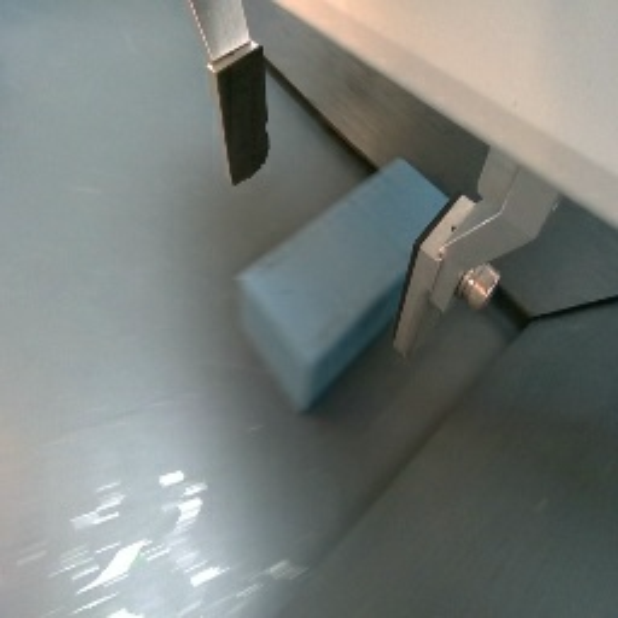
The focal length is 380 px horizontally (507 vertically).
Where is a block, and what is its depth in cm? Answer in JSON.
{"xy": [317, 300], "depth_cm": 14.1}
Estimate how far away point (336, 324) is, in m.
0.136
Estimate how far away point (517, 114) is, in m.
0.064
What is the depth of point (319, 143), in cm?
23.1
